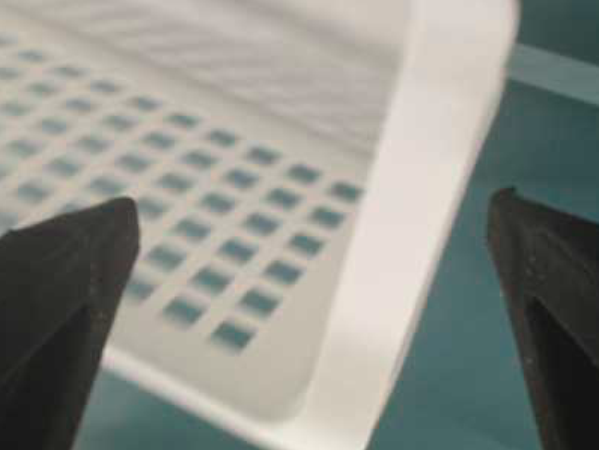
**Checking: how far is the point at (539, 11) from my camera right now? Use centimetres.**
27.6 cm.

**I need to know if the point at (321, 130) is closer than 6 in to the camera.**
No.

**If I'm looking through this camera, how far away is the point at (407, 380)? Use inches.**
14.0 in.

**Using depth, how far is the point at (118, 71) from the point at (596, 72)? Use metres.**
0.152 m.

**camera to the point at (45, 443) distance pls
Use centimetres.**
13.0 cm.

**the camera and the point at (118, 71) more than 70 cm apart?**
No.

